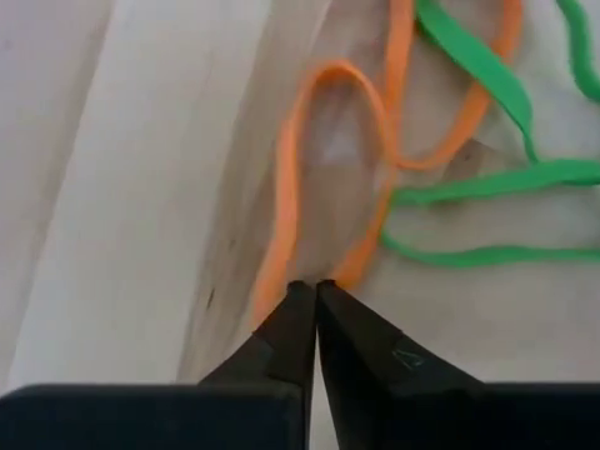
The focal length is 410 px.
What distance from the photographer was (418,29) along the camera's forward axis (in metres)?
0.092

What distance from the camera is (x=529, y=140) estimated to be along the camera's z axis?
0.100 m

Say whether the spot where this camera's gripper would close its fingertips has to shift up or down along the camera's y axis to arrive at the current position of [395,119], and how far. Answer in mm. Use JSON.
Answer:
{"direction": "up", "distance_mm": 45}

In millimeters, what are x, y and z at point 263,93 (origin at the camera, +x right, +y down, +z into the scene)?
(-8, -30, 91)

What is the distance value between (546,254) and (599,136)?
32 mm

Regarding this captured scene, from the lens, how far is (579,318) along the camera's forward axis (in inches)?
4.79

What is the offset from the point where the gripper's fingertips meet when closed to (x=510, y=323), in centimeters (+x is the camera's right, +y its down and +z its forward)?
(5.6, 0.8, 0.9)

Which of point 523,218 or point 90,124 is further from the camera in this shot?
point 523,218

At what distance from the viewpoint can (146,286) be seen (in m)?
0.100

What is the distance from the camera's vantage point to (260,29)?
0.286ft

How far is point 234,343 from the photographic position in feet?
0.356

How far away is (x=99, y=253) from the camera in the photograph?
9.6cm

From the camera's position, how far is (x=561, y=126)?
10.3 centimetres

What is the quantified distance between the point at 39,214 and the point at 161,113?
0.125 ft

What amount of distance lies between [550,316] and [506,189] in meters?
0.046

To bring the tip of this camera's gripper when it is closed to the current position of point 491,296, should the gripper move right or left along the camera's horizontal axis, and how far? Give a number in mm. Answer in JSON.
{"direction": "right", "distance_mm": 49}

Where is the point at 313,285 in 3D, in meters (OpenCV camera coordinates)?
(0.003, 0.016, 0.106)

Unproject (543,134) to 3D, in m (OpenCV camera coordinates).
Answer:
(0.060, -0.022, 0.103)

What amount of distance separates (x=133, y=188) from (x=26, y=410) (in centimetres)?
6.6

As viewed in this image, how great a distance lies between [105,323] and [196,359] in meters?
0.026

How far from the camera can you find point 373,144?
0.098 metres

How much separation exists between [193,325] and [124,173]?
1.68 inches

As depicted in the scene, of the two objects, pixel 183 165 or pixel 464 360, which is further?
pixel 464 360

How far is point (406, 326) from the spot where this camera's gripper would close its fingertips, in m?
0.027
